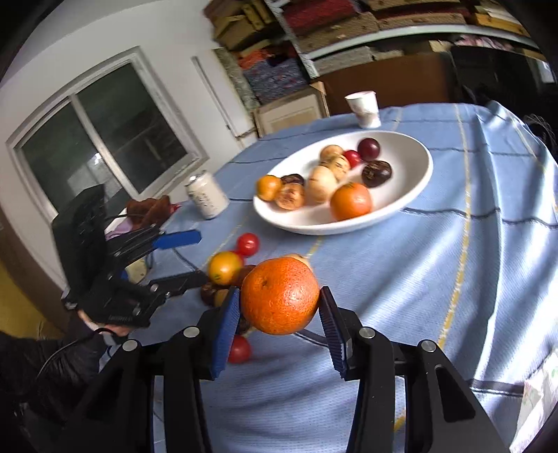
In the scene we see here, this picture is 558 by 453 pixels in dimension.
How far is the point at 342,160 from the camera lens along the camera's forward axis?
0.887 ft

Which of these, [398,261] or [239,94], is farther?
[239,94]

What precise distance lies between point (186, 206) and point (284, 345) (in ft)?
1.71

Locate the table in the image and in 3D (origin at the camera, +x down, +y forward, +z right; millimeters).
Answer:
[453,278], at (33, 130, 141)

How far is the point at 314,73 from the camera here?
3.644 feet

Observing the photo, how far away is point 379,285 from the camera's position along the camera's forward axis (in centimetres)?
16.6

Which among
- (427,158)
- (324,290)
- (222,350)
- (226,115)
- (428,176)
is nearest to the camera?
(222,350)

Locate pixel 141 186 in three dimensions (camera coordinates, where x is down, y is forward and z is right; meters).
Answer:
(-0.352, 1.234, -0.965)

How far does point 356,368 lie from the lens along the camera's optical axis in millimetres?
64

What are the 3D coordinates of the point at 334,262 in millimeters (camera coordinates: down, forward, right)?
(25, 208, 54)

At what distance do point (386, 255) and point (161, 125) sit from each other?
1.65 metres

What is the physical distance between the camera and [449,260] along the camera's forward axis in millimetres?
143

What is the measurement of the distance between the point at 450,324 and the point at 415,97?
1264mm

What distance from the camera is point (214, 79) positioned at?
128.0 cm

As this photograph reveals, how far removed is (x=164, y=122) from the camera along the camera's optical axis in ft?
4.04

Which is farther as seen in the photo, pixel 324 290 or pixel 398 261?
pixel 398 261

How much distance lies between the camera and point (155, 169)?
1292 millimetres

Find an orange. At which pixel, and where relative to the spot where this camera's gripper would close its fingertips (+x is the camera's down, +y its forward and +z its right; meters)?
(279, 296), offset (-0.007, -0.025, -0.001)

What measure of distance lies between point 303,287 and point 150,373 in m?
0.08
